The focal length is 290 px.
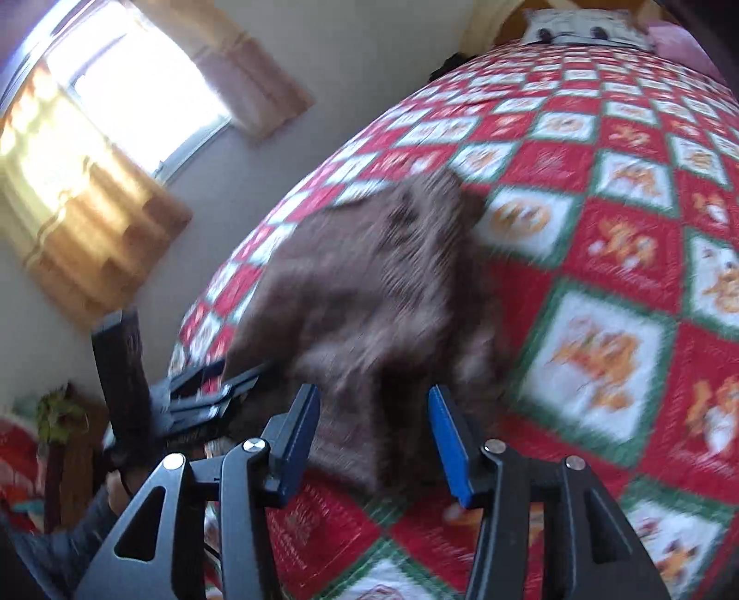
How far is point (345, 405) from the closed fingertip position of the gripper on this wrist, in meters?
0.035

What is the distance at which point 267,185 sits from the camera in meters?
1.185

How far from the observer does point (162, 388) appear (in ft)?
0.621

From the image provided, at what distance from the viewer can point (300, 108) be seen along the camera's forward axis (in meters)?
1.079

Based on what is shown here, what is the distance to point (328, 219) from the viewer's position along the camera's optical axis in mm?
265

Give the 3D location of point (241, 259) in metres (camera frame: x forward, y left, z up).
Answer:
(0.462, 0.235, 0.104)

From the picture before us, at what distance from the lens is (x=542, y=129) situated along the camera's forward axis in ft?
0.798

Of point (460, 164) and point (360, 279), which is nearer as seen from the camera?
point (360, 279)

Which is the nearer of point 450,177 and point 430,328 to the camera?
point 430,328

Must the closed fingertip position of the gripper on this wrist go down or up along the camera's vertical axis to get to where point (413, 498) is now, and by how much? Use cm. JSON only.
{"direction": "down", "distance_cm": 6.0}

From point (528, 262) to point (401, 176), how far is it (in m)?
0.237

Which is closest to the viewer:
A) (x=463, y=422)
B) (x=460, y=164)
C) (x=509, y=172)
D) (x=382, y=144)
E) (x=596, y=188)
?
(x=463, y=422)

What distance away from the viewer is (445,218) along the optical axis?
0.169 m

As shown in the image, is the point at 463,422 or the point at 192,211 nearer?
the point at 463,422

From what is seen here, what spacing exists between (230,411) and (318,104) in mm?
1549

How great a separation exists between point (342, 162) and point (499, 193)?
377 millimetres

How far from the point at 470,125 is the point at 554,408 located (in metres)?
0.405

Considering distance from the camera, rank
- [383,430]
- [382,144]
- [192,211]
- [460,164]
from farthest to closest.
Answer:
[192,211], [382,144], [460,164], [383,430]

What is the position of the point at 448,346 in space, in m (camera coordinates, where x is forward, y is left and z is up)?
(0.139, -0.038, -0.014)

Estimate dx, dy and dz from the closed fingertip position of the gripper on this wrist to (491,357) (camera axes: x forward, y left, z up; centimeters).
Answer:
(0.5, -5.8, 1.6)

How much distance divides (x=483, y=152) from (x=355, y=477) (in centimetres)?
35.0

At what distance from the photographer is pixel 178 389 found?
0.197 meters

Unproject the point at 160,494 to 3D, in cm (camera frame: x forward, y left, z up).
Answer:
(5.1, 6.0, -5.0)

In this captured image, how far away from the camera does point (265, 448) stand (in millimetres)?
74

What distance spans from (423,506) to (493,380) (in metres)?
0.076

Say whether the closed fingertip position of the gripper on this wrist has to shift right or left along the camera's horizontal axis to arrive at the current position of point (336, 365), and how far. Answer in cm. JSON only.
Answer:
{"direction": "left", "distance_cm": 2.3}

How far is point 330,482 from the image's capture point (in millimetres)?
157
